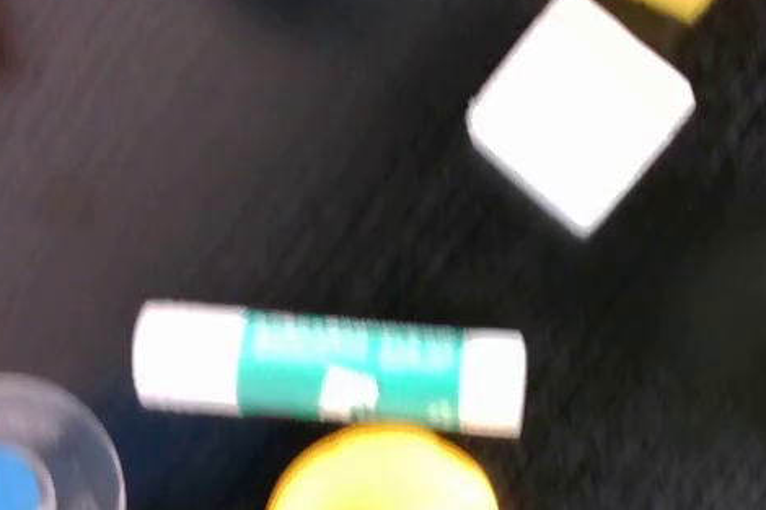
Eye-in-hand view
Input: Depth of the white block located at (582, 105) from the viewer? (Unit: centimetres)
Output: 20.2
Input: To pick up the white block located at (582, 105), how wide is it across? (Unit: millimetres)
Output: 37
